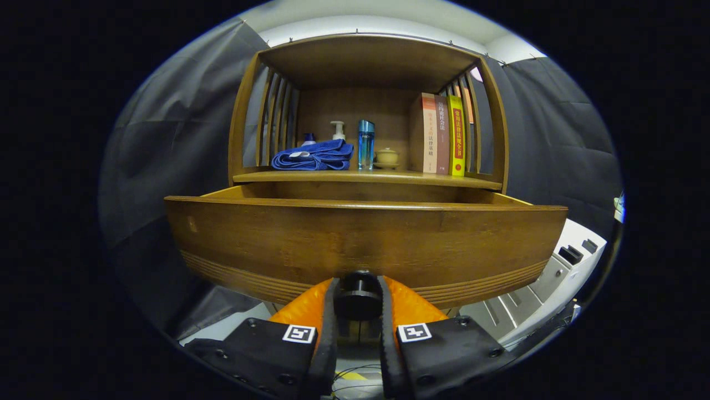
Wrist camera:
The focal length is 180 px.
How far into the scene is the tabletop at <366, 177>, counting from the camera? Answer in a sentence. Answer: The z-distance from the camera to the tabletop at <366, 177> is 30.5 cm.
How far into the scene is the point at <347, 207>, counting from the camera? Answer in a sentence. Answer: The z-distance from the camera to the point at <347, 207> is 15.0 cm.
How far into the scene is the brown wooden drawer at <366, 239>, counting from the camera? Answer in a sentence. Answer: The z-distance from the camera to the brown wooden drawer at <366, 239> is 15.6 cm.
How far into the scene is the point at <437, 85>, counting from the camera? Answer in a sentence. Answer: The z-distance from the camera to the point at <437, 85> is 49.4 cm.
How far into the scene is the point at <459, 214>, counting from the camera? Answer in a sentence. Answer: The z-distance from the camera to the point at <459, 214> is 14.9 cm.
How far into the scene is the point at <286, 161>, counting from the camera? Answer in a sentence. Answer: The z-distance from the camera to the point at <286, 161> is 42.5 cm.
Please tell me the depth of the point at <457, 235> as seen from the camera. Answer in a sentence. Answer: The point at <457, 235> lies at roughly 15.4 cm from the camera.
